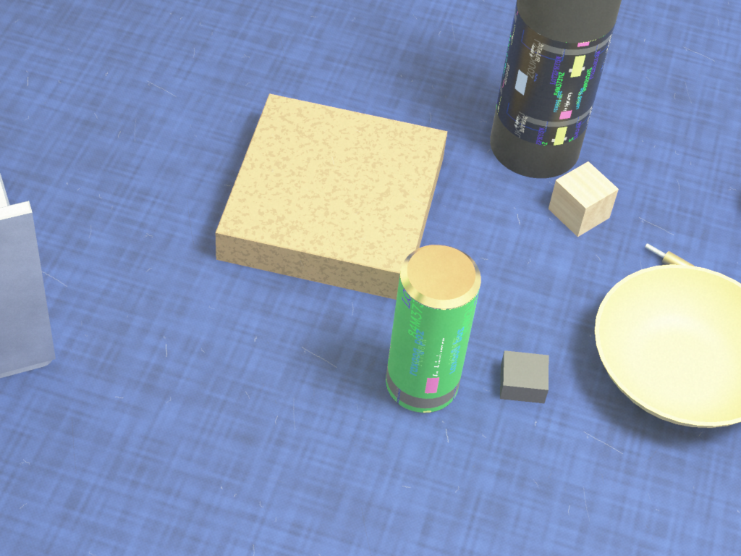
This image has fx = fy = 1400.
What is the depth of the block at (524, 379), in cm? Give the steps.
Actual span ≈ 3.4 cm
Endpoints: (522, 400), (527, 353)
Apparent span = sqrt((527 - 522)^2 + (400 - 353)^2) = 47 px
Distance from the camera = focal length * actual span / apparent span = 1400 * 3.4 / 47 = 101.3 cm
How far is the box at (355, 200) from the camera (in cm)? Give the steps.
Actual span ≈ 15.0 cm
Endpoints: (238, 174), (427, 216)
Apparent span = sqrt((427 - 238)^2 + (216 - 174)^2) = 194 px
Distance from the camera = focal length * actual span / apparent span = 1400 * 15.0 / 194 = 108.2 cm
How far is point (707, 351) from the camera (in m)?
1.050
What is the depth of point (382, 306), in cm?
106.0
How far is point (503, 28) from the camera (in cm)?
125.8
